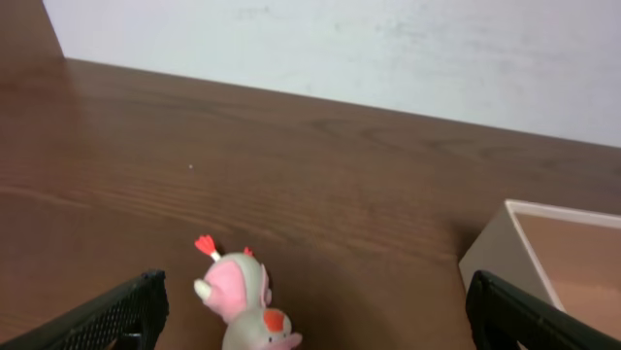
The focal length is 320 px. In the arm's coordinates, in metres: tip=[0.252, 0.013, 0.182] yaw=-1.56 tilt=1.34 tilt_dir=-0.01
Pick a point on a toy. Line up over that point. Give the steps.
Toy: at (231, 290)
Going straight down, the gripper lands: below the picture
Error right in the picture: about -0.044 m
Error up in the picture: about 0.080 m
Picture right, in the arm's axes = (cos(yaw), sin(yaw)) = (cos(-1.56), sin(-1.56)) = (0.011, -1.000)
Picture up, in the arm's axes = (-sin(yaw), cos(yaw)) = (1.000, 0.011)
Move = error right * picture right + error up * picture up = -0.044 * (0.011, -1.000) + 0.080 * (1.000, 0.011) = (0.080, 0.045) m
New position = tip + move = (0.252, 0.013) + (0.080, 0.045) = (0.332, 0.058) m
Distance to move = sqrt(0.080^2 + 0.045^2) = 0.092 m
Lined up to begin with (within 0.02 m)? 0.092 >= 0.02, so no
